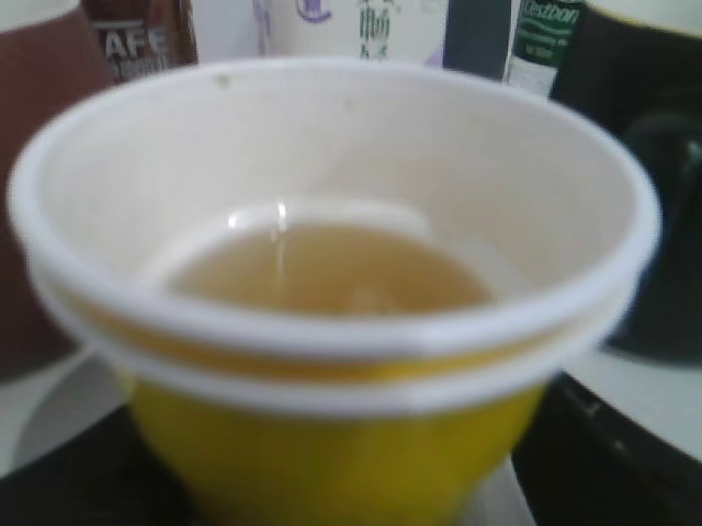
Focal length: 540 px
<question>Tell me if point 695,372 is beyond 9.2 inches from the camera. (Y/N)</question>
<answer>N</answer>
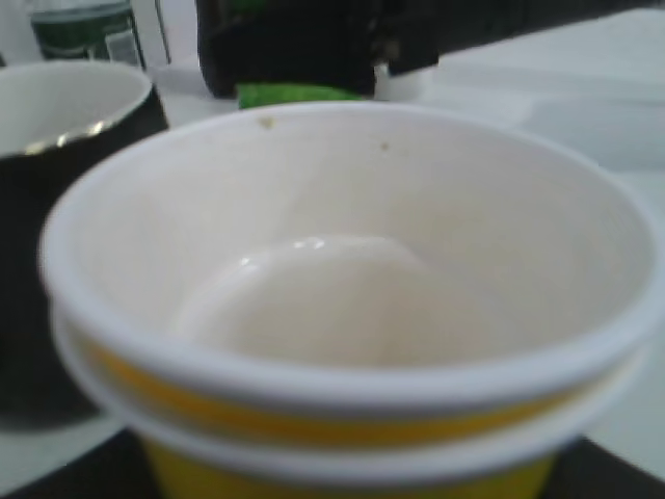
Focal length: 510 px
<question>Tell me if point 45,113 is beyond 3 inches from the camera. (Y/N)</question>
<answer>Y</answer>
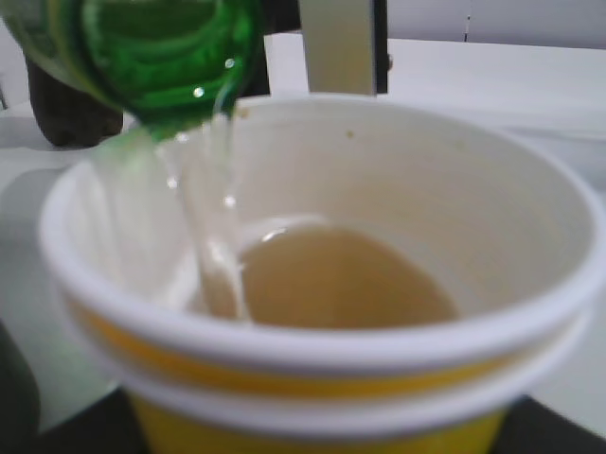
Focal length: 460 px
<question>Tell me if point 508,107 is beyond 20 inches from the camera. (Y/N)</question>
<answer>N</answer>
